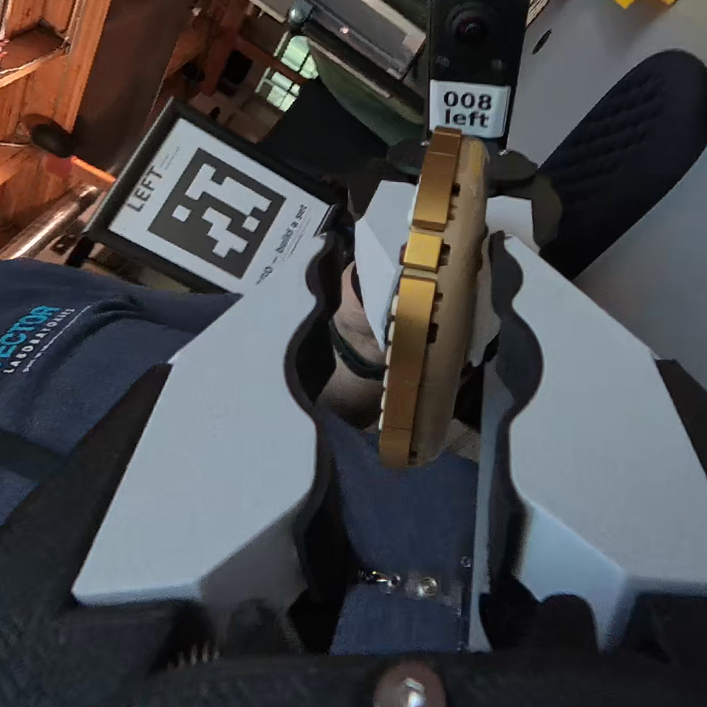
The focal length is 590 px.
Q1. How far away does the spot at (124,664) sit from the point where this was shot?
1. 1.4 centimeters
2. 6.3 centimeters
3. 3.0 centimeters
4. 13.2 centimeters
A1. 2

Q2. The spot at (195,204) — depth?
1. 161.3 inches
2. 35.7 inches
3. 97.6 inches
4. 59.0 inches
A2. 2

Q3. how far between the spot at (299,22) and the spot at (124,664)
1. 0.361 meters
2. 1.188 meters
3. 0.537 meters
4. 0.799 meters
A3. 4

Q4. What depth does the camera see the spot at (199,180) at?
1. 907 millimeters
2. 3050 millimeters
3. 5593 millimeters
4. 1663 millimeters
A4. 1

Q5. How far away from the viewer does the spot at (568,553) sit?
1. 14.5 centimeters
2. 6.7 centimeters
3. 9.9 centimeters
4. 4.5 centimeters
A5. 2

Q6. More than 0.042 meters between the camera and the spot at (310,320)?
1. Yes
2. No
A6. 1

